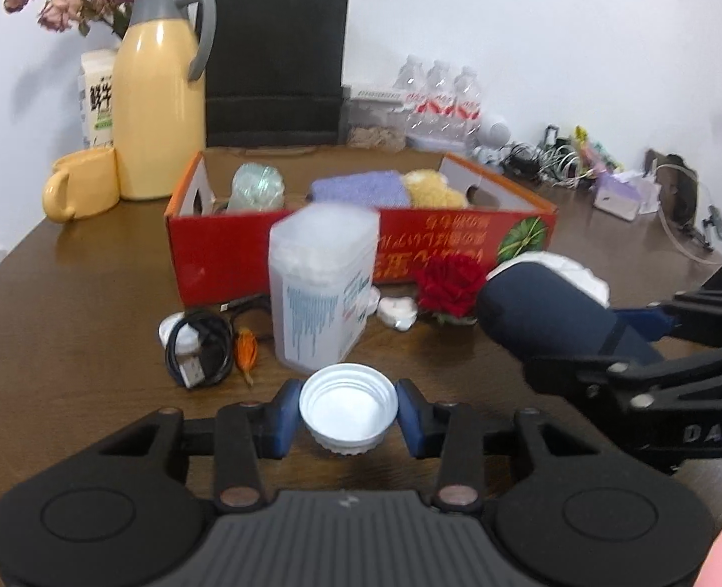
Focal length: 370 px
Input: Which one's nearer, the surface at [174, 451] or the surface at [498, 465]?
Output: the surface at [174, 451]
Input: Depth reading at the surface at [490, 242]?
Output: 29.9 cm
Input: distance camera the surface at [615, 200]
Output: 63.1 cm
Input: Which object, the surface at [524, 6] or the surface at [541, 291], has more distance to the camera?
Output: the surface at [524, 6]
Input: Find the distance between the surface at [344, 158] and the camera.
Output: 44.9 cm
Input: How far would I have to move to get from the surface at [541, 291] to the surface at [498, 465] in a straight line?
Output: 9.1 cm
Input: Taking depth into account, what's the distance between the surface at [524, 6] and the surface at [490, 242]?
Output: 76.1 cm
